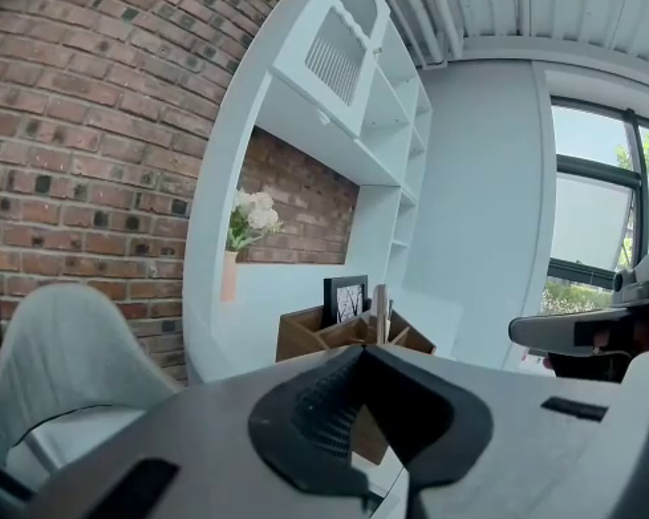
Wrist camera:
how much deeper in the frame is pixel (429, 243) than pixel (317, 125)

28.7 in.

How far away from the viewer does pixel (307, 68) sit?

12.9 in.

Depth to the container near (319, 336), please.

8.2 in.

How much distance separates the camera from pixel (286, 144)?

27.5 in.

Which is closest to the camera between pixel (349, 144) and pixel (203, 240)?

Pixel (203, 240).

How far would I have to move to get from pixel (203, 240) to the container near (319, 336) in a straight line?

12.6 in.

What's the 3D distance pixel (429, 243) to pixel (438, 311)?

23.2 in.

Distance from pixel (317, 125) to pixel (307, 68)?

6.3 in.

